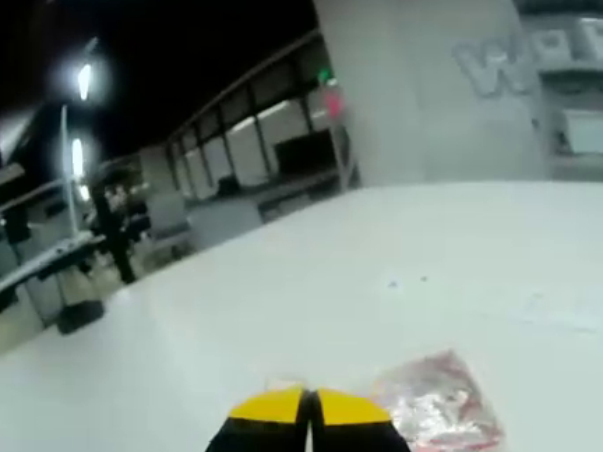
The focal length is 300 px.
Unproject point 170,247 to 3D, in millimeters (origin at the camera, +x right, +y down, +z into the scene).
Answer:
(-1383, 208, 2922)

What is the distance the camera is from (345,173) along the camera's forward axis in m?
2.757

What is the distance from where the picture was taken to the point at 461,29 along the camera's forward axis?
185.5cm

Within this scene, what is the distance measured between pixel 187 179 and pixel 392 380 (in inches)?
225.81

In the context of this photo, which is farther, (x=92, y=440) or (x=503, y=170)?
(x=503, y=170)

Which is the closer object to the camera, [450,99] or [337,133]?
[450,99]

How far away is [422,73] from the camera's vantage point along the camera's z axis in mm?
2221

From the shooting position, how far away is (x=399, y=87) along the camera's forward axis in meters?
2.300

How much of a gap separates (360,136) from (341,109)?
0.319m

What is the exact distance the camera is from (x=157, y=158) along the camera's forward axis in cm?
486.9

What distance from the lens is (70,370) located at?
24.1cm

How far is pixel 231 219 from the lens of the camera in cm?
234.3

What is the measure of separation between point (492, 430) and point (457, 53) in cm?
275.9

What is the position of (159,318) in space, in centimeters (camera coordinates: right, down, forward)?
(-18.6, 11.7, 34.1)

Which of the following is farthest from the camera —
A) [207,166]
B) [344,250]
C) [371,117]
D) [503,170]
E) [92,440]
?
[207,166]

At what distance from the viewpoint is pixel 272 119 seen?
13.772 ft

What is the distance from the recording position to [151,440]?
0.466 ft

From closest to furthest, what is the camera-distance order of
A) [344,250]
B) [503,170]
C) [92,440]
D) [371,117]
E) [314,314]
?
[92,440]
[314,314]
[344,250]
[503,170]
[371,117]

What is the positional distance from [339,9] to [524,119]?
1972 mm

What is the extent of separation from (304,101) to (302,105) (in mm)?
73

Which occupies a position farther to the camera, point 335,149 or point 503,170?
point 335,149

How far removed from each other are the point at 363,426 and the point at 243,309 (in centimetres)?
26.5

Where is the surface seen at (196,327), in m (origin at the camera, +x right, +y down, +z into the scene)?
(-0.117, 0.110, 0.299)
